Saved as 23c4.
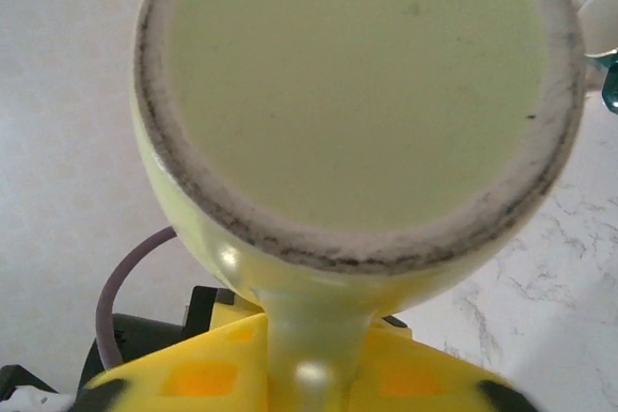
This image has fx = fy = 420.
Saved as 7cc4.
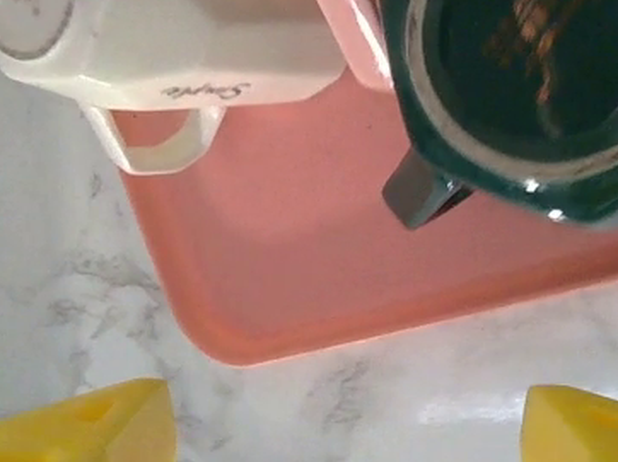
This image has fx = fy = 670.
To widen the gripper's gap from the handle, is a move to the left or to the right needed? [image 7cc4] left
